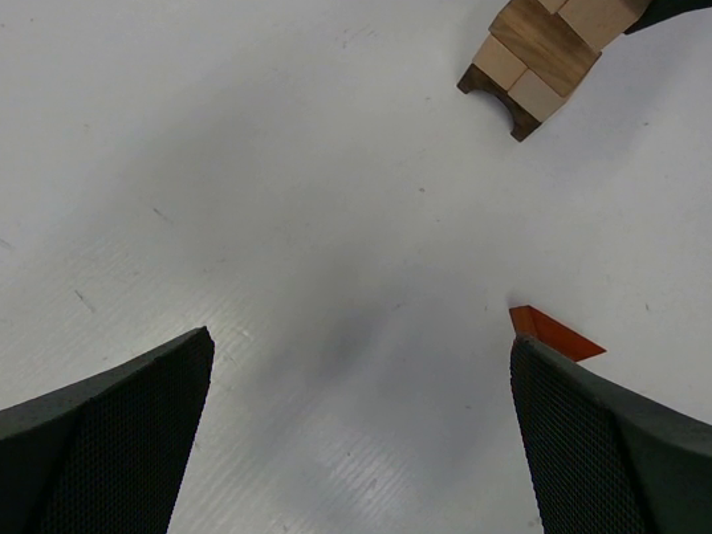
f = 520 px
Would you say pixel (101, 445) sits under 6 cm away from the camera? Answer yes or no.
no

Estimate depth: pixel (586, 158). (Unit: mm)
362 mm

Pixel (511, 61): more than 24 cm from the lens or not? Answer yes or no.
yes

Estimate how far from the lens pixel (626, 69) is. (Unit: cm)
38.0 cm

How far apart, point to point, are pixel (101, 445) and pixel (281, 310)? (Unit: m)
0.219 m

